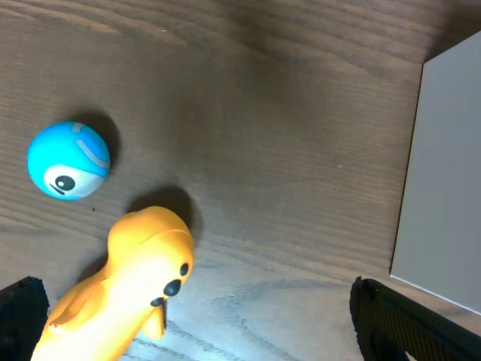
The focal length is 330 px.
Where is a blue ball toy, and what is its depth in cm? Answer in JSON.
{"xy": [68, 154], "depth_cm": 22.3}
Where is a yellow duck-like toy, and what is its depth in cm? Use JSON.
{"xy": [110, 307], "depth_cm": 21.2}
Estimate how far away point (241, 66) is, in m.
0.282
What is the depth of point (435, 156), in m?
0.242
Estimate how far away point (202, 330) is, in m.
0.275
